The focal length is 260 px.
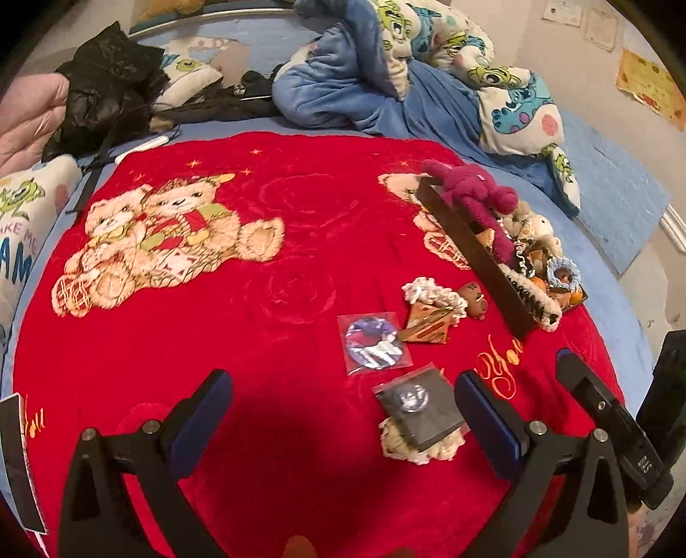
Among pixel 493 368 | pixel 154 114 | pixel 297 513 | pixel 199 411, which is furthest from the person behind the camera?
pixel 154 114

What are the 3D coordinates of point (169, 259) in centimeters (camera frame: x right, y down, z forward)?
(-20.5, -3.9, 25.9)

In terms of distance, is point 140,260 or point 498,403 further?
point 140,260

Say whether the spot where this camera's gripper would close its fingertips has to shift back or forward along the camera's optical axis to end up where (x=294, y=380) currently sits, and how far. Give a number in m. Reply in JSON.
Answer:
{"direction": "forward", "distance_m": 0.076}

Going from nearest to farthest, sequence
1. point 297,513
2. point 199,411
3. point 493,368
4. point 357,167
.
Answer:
1. point 199,411
2. point 297,513
3. point 493,368
4. point 357,167

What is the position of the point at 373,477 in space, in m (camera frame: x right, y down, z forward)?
(0.023, 0.140, 0.163)

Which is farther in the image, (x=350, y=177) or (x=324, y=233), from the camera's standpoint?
(x=350, y=177)

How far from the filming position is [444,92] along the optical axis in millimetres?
644

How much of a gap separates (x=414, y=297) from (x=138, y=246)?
1.132 ft

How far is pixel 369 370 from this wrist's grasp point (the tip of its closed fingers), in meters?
0.10

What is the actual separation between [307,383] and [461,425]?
0.14m

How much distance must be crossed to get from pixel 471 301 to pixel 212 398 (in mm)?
277

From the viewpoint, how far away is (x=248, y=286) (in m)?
0.26

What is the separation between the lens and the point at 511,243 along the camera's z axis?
30.8 centimetres

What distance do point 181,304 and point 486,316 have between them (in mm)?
345

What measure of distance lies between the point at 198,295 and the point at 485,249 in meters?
0.35

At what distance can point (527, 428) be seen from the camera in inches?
2.40

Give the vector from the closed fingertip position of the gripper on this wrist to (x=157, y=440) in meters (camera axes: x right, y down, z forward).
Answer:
(-0.057, 0.011, -0.074)

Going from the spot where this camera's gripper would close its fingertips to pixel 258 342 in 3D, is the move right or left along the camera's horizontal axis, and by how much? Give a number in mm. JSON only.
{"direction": "left", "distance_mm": 75}

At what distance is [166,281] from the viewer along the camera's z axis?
239 millimetres

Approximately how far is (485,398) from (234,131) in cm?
81.1

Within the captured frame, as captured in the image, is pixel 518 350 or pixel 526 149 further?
pixel 526 149

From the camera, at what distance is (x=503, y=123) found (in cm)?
62.6

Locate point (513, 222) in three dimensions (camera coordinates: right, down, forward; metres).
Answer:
(0.305, -0.127, 0.387)

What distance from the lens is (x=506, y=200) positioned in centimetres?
29.3

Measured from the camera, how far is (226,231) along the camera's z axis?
308mm

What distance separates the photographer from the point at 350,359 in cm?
22.8
